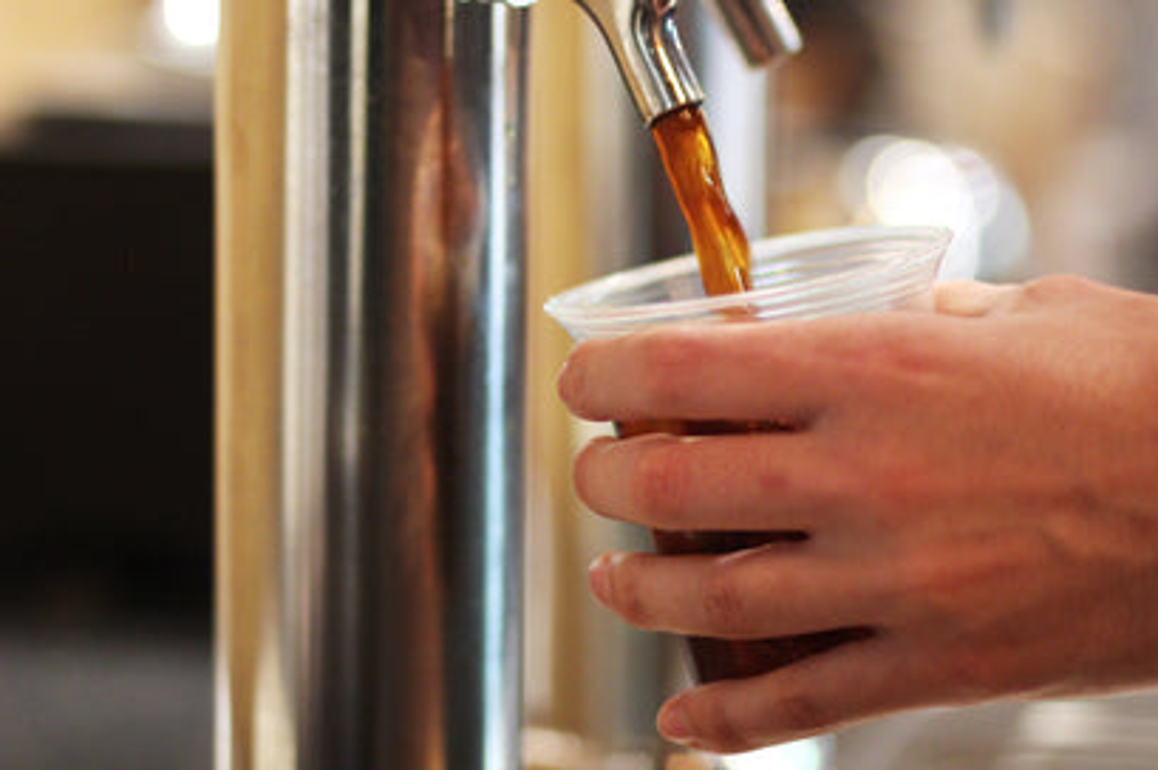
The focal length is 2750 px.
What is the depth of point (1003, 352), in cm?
60.8
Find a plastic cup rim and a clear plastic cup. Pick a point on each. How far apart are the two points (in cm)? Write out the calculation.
Plastic cup rim: pixel (754, 301), depth ≈ 60.9 cm
Clear plastic cup: pixel (771, 295), depth ≈ 61.1 cm
Offset in the image plane ≈ 0.4 cm
Depth offset = 61.1 - 60.9 = 0.2 cm
Straight-line distance = sqrt(offset in the image plane^2 + depth offset^2) = sqrt(0.4^2 + 0.2^2) = 0.4 cm
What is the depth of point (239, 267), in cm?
67.6
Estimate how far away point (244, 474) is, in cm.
67.7
